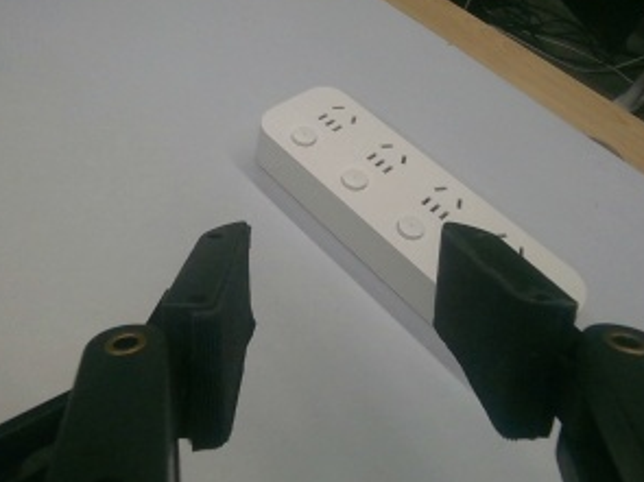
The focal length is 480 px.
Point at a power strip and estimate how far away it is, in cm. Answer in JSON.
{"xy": [380, 195], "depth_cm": 26.3}
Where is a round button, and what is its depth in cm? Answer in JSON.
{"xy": [409, 225], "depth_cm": 25.1}
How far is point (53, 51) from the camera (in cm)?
34.9
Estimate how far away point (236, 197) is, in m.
0.29
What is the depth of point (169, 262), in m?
0.26
